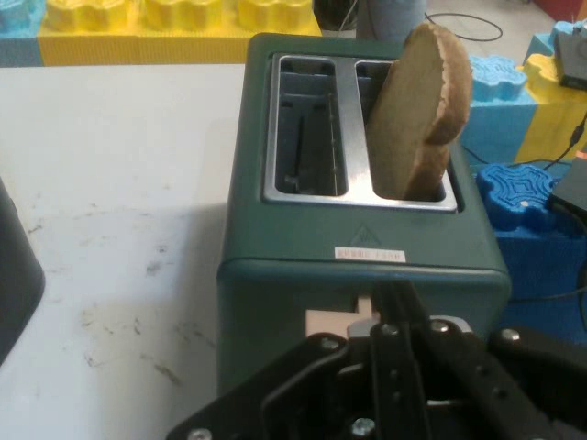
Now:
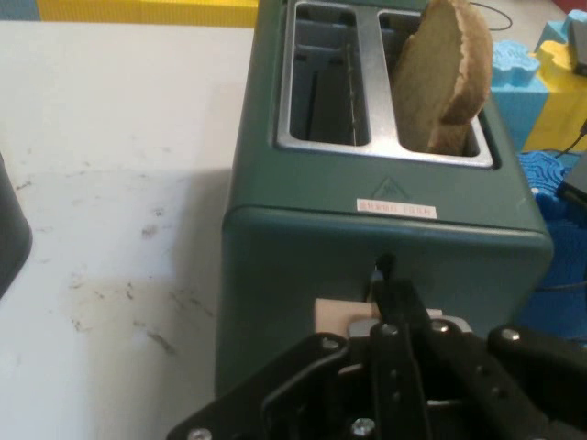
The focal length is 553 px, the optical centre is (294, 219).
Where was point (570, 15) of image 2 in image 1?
[557, 26]
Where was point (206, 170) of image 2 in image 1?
[205, 205]
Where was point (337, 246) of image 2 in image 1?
[319, 290]
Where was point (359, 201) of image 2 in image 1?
[336, 249]
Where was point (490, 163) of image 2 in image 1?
[454, 207]
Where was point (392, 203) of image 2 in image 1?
[366, 249]
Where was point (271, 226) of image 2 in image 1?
[259, 276]
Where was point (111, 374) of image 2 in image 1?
[122, 406]
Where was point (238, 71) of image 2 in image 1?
[232, 107]
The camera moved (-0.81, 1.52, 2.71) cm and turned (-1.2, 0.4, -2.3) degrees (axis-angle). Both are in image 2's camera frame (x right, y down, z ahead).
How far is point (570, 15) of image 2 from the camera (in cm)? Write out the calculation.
Match in image 1: (557, 26)
Lens distortion: small
Corrected for the turn = (557, 26) rotated by (1.2, -0.4, 2.3) degrees = (562, 24)
Disparity in y = 24 - 15 = 9 px, too small to triangulate
Depth by eye ≈ 121.2 cm
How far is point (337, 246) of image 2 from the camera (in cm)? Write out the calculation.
Match in image 1: (319, 290)
Lens distortion: small
Corrected for the turn = (319, 290) rotated by (1.2, -0.4, 2.3) degrees = (312, 279)
Disparity in y = 279 - 246 = 33 px
Pixels from centre = 279 - 219 = 60 px
Depth = (focal length · move down - pixels from centre · move ahead) / disparity = (553 · 1.52 - 60 · 2.71) / 33 = (840.56 - 162.6) / 33 = 677.96 / 33 = 20.5 cm
